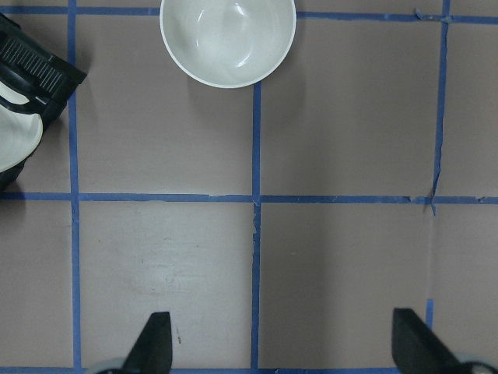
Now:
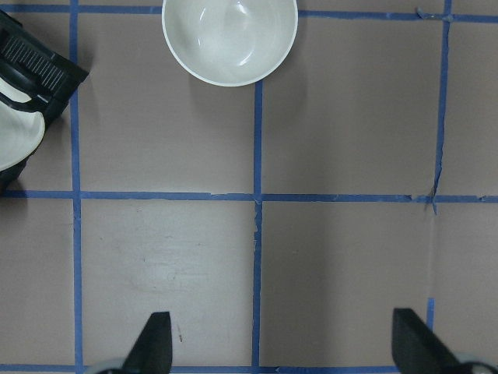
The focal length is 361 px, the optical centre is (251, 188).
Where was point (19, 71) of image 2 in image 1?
[16, 73]
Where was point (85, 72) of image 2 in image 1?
[83, 74]
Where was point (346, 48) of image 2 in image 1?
[345, 49]
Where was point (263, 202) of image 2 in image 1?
[262, 204]
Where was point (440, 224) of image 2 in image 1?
[439, 225]
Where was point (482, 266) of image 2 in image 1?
[481, 267]
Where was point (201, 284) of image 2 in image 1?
[199, 285]
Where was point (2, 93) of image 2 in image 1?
[0, 95]
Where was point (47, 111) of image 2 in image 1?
[45, 113]
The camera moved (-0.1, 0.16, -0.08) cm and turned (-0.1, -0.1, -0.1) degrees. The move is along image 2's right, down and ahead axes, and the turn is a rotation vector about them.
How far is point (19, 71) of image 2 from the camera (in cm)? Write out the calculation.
Match in image 1: (16, 73)
Lens distortion: small
Without the rotation = (16, 73) rotated by (0.1, 0.1, 0.1) degrees = (17, 72)
Disparity in x = 17 - 19 = -2 px, too small to triangulate
Depth by eye: about 44.5 cm
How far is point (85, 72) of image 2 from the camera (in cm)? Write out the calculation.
Match in image 1: (83, 74)
Lens distortion: small
Without the rotation = (83, 74) rotated by (0.1, 0.1, 0.1) degrees = (84, 73)
Disparity in x = 84 - 85 = -1 px, too small to triangulate
Depth by eye: about 46.1 cm
